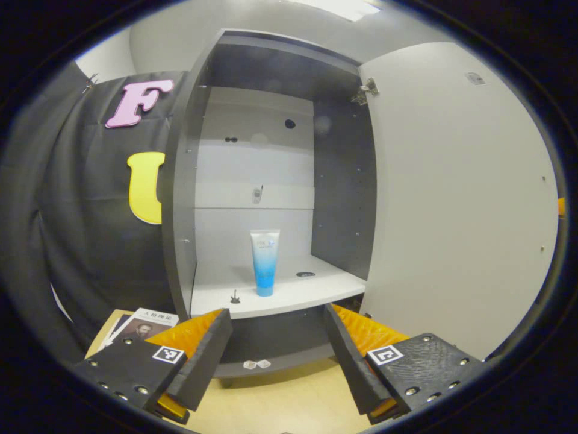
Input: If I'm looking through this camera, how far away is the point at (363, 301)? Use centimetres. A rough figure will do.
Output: 38
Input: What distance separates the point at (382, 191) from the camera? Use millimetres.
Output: 357
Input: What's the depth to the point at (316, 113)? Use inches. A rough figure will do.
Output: 23
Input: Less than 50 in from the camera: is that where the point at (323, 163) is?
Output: yes
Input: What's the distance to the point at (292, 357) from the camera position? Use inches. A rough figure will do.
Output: 14
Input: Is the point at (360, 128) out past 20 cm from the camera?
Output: yes
